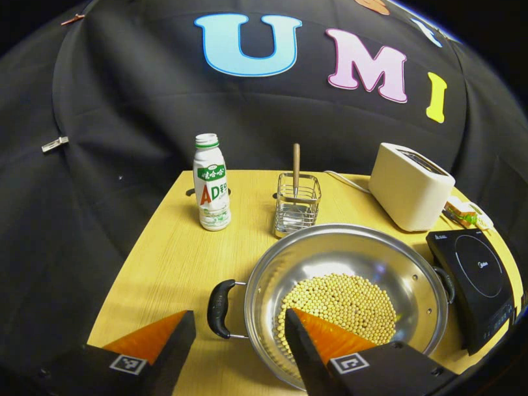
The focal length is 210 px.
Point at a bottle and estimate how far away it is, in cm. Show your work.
Position in the image: (211, 183)
Edge pixels: (194, 184), (227, 180)
Apparent span = √((227 - 194)² + (184 - 180)²) = 33 px
Real span ≈ 5.7 cm
Distance = focal length × real span / apparent span = 210 × 5.7 / 33 = 36.3 cm
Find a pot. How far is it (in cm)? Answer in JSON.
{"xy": [343, 266], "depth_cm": 29.1}
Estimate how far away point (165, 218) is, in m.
0.430
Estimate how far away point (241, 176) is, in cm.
59.6
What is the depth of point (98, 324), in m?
0.214
